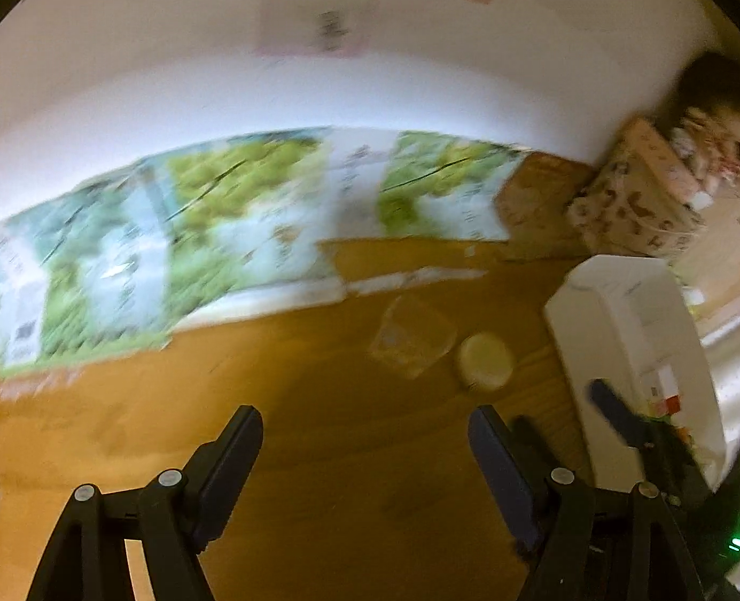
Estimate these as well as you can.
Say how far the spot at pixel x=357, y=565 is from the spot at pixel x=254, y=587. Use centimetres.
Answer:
7.8 cm
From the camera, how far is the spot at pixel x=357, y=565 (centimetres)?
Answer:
17.8 cm
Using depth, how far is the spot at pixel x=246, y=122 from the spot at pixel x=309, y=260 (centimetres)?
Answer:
13.6 cm
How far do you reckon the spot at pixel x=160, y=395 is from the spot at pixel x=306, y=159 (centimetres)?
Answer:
22.5 cm
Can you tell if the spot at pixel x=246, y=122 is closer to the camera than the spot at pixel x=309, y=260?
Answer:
yes
